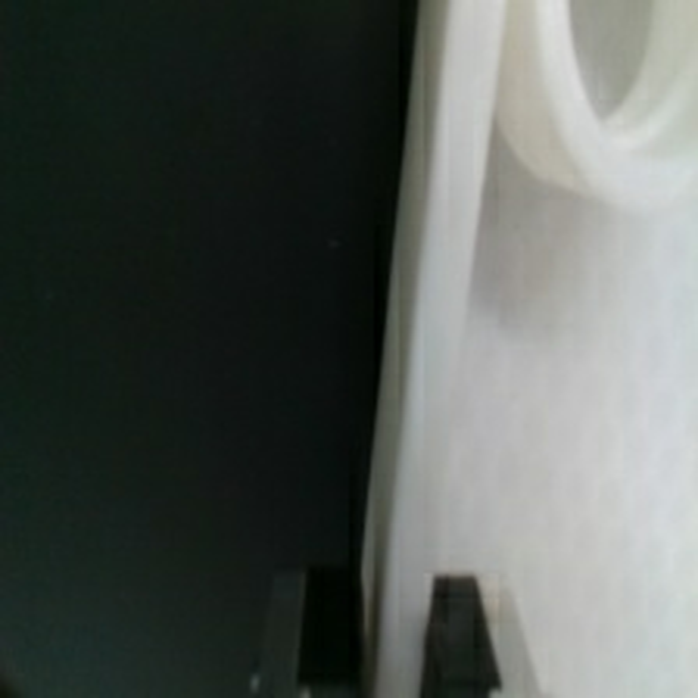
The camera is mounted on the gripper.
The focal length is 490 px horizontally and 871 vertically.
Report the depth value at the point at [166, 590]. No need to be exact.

114 millimeters

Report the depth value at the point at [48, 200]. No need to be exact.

101 millimeters

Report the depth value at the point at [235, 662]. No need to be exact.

118 millimeters

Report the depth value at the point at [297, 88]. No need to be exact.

99 millimeters

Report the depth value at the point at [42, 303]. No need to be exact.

104 millimeters

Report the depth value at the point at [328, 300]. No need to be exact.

106 millimeters

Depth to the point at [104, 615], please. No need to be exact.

115 millimeters

